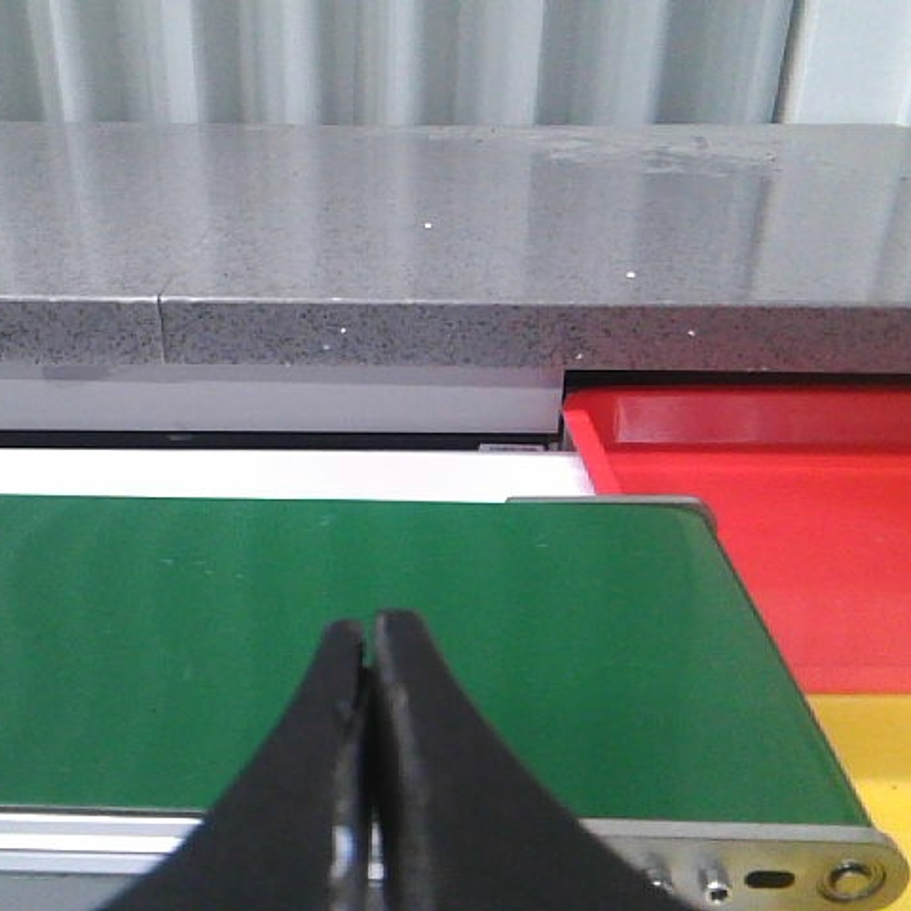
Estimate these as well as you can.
remaining end effector advance to the yellow tray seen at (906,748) = 17cm
the yellow tray up/down from approach axis (gripper frame) = down by 14cm
side shift to align with the yellow tray = right by 18cm
